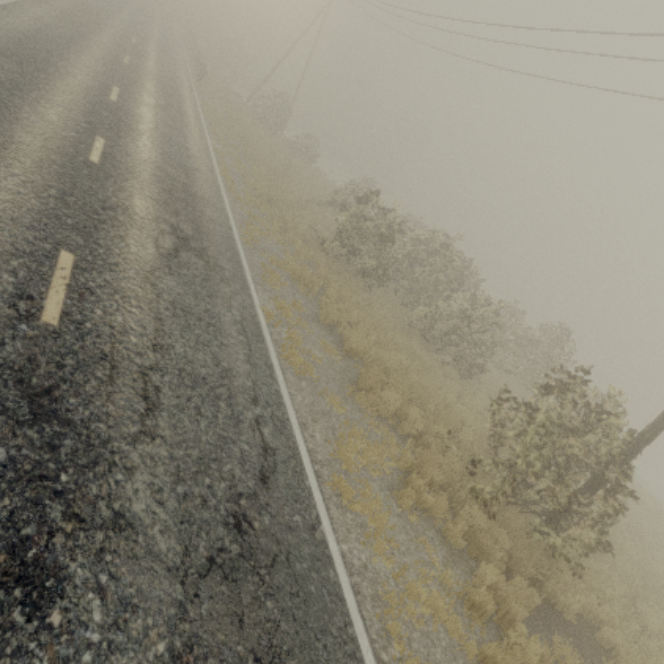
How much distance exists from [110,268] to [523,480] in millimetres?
9047

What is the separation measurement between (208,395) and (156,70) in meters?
23.0

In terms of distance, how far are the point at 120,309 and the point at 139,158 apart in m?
6.96

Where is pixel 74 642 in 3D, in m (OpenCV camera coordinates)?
(-1.73, 2.11, 3.92)

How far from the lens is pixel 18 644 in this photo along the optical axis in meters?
3.71

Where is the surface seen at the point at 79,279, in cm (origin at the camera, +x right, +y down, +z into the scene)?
(-335, -75, 721)

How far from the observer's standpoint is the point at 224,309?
9.48 metres

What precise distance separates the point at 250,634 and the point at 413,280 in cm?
1791

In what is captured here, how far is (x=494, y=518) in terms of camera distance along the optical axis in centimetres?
949

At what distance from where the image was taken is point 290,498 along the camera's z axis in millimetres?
6665

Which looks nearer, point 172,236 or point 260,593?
point 260,593

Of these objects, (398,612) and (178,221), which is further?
(178,221)

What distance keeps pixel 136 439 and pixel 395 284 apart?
57.1 feet

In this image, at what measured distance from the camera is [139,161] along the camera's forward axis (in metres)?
12.5

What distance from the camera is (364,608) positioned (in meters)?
6.24

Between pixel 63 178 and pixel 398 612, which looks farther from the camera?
pixel 63 178

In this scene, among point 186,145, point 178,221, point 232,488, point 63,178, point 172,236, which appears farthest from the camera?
point 186,145

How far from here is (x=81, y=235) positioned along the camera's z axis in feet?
26.6

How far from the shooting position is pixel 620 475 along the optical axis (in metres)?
9.34

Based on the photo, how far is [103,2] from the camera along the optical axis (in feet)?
102

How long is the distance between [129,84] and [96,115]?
6.33 meters

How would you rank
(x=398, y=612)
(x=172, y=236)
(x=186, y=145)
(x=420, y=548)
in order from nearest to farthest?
(x=398, y=612) → (x=420, y=548) → (x=172, y=236) → (x=186, y=145)

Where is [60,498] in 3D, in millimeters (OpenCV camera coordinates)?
(-2226, 1356, 4661)
